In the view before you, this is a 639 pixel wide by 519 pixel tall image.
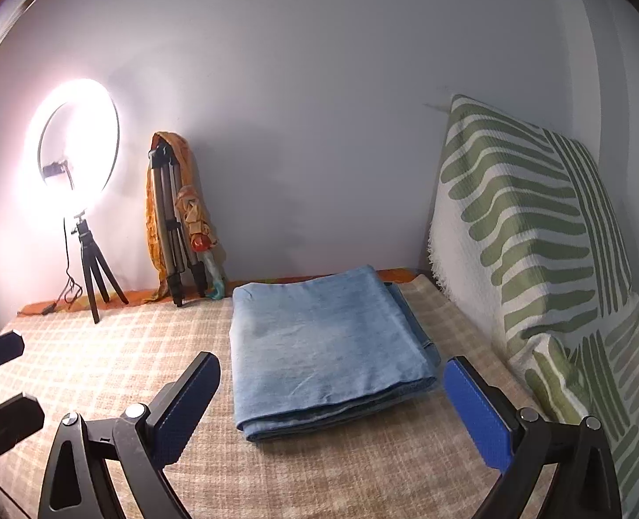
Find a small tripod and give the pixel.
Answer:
[87,242]

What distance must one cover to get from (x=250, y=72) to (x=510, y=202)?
1.613ft

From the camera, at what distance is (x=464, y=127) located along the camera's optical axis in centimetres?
44.1

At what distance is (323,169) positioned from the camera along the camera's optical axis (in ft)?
1.64

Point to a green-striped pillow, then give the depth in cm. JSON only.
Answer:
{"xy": [530, 242], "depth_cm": 33.2}

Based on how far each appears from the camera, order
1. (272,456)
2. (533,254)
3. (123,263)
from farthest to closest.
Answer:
(123,263) → (533,254) → (272,456)

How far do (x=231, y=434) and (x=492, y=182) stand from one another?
0.53 meters

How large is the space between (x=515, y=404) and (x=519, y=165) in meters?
0.40

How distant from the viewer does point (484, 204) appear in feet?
1.39

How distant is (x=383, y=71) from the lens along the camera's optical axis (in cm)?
42.7

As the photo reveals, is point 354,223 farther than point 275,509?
Yes

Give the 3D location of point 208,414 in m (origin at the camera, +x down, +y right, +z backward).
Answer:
(0.175, -0.130, -0.262)

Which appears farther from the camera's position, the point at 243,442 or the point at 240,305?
the point at 240,305

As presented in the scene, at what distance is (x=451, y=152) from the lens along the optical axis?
467mm

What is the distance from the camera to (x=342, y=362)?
0.31m

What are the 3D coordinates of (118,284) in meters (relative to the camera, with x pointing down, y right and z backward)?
(0.049, -0.464, -0.510)

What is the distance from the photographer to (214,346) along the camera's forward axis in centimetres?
37.0

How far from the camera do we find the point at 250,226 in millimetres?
523

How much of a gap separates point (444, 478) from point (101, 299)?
69.9cm
